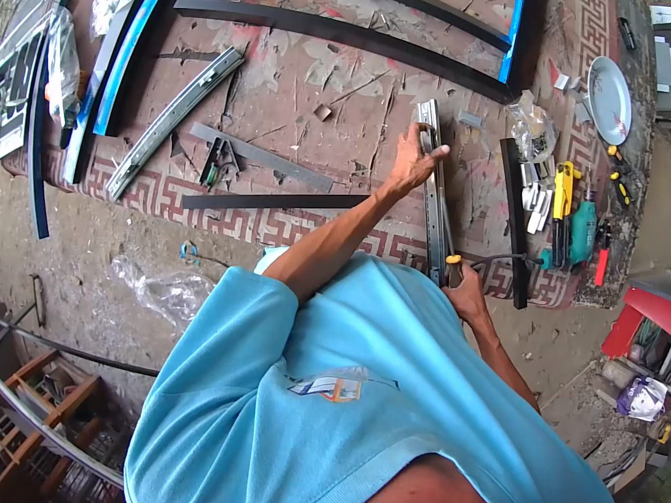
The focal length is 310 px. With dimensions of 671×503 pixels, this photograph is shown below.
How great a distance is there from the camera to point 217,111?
52.5cm

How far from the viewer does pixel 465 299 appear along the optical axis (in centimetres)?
48.6

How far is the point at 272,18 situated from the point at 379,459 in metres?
0.69

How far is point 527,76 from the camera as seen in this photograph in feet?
1.66

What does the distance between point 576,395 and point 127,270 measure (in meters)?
2.98

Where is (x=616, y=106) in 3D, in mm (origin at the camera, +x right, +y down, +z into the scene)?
(747, -386, 509)

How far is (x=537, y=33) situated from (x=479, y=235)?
0.52 meters

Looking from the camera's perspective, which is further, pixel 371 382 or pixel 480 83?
pixel 480 83

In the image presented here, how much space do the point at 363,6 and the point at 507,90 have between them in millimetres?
336

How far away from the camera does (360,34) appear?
480 mm

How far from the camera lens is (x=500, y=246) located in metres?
0.59

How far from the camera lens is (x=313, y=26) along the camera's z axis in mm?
485

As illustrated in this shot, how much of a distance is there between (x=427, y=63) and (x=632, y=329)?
90.37 inches

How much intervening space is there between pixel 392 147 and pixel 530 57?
404mm

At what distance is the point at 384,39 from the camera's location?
478mm

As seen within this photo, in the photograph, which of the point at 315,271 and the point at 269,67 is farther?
the point at 269,67

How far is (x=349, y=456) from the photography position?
0.485 ft

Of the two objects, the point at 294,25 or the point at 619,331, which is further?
the point at 619,331

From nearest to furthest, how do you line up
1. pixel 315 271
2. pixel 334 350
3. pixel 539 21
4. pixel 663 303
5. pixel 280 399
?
1. pixel 280 399
2. pixel 334 350
3. pixel 315 271
4. pixel 539 21
5. pixel 663 303

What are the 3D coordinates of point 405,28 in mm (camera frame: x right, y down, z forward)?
(124, -444, 492)

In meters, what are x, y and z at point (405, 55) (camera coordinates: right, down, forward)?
(0.122, -0.372, 0.496)

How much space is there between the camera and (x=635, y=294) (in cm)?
137.4

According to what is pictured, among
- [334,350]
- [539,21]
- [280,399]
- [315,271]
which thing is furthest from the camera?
[539,21]
